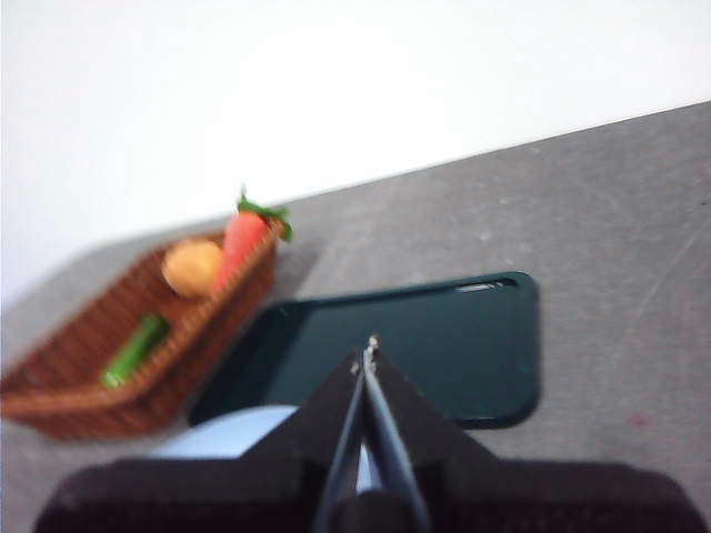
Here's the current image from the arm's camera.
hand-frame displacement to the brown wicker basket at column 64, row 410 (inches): left 8.4 / down 6.1 / forward 7.2
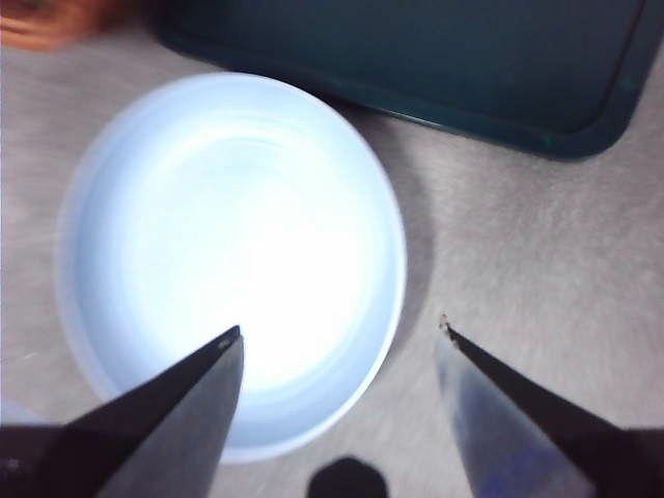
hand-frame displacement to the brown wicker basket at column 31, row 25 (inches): left 6.3 / up 3.6 / forward 6.0
